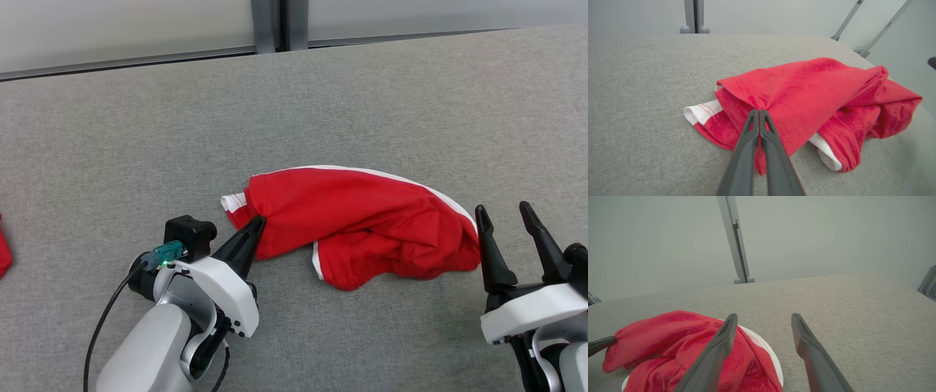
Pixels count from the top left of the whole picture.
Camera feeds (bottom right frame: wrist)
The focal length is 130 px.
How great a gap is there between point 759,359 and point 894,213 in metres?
0.79

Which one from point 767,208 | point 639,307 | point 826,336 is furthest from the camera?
point 767,208

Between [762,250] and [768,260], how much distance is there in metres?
0.06

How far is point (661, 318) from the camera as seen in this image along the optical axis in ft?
0.61

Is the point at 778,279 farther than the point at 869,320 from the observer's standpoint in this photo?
Yes

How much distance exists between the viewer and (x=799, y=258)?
0.65m

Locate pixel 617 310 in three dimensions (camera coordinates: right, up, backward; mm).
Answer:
(-409, -17, -363)

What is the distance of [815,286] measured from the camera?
1.116 feet

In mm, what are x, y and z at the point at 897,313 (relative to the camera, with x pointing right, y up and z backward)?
(247, -15, -233)

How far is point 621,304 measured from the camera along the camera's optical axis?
396 millimetres

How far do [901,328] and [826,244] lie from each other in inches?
20.09

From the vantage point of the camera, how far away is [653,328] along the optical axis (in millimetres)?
181

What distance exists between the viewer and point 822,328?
0.22m

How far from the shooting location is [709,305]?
1.025ft

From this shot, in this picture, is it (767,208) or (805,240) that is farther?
(805,240)

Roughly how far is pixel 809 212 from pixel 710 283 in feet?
1.91

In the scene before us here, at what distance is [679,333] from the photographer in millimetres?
155

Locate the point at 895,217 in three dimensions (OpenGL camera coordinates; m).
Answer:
(0.554, 0.359, -0.519)

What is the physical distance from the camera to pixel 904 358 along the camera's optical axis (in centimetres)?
16.8

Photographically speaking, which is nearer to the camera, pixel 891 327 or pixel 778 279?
pixel 891 327

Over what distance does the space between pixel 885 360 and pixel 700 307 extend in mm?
340

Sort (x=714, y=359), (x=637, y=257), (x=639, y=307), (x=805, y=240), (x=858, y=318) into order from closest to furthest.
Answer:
(x=714, y=359) < (x=858, y=318) < (x=639, y=307) < (x=805, y=240) < (x=637, y=257)

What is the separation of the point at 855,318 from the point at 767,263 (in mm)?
515
